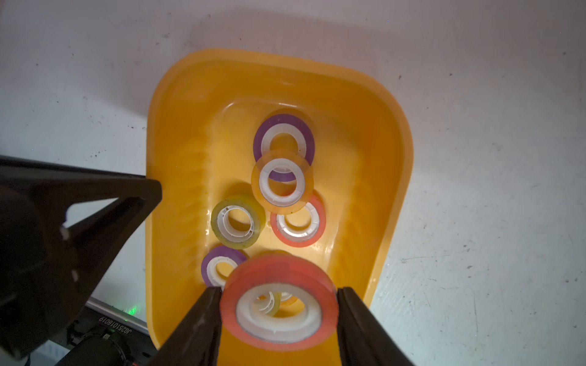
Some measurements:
In this image, the depth of the surface at <463, 157> is roughly 6.6in.
The vector from the surface at <463, 157> to the red-orange roll at <279, 269> has a length of 7.1in.
The z-distance from the camera to the red-orange roll at <279, 269> is 3.3in.
The camera sees the surface at <499, 354> at a depth of 8.0in.
The estimated depth of the surface at <147, 213> from the camera is 5.5in.
